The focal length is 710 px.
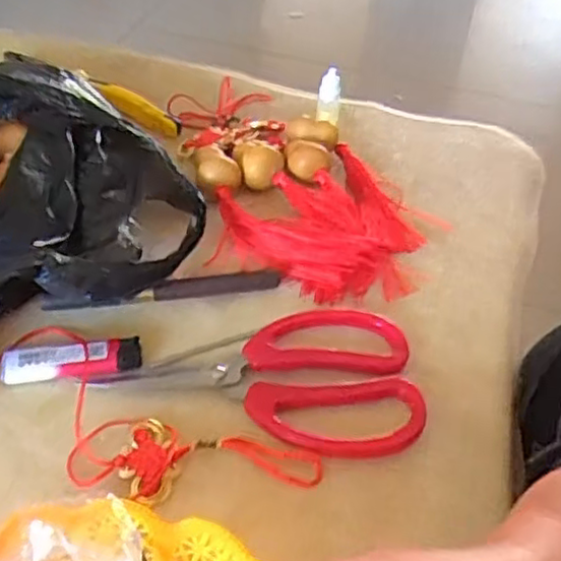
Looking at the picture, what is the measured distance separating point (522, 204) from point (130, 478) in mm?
358

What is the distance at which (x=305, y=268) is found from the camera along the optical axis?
48.2 centimetres

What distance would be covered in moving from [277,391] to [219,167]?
0.599 ft

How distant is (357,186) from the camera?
54.6 centimetres

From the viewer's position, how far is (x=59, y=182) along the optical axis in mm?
466

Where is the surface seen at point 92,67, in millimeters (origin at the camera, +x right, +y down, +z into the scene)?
(-187, -213, 687)

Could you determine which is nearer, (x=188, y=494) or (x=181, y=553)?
(x=181, y=553)

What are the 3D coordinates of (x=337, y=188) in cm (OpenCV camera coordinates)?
(4.3, -6.9, 53.0)

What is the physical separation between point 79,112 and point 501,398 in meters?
0.341

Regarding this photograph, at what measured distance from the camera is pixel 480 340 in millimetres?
461

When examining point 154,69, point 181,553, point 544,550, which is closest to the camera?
point 544,550

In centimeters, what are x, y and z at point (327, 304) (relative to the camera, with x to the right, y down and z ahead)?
(3.0, 1.5, 46.6)

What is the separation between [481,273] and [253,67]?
1410 mm

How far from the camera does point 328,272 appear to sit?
481mm

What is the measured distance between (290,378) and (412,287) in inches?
4.70

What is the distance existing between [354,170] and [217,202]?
0.386 ft

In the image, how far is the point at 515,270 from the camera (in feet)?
1.664

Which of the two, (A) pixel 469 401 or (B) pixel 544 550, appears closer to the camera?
(B) pixel 544 550

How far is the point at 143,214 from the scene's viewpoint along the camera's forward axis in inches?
19.39

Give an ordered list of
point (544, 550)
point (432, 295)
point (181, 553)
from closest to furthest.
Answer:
1. point (544, 550)
2. point (181, 553)
3. point (432, 295)

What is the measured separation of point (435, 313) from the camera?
1.555 feet

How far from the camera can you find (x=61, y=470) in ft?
1.254

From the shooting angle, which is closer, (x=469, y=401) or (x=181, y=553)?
(x=181, y=553)
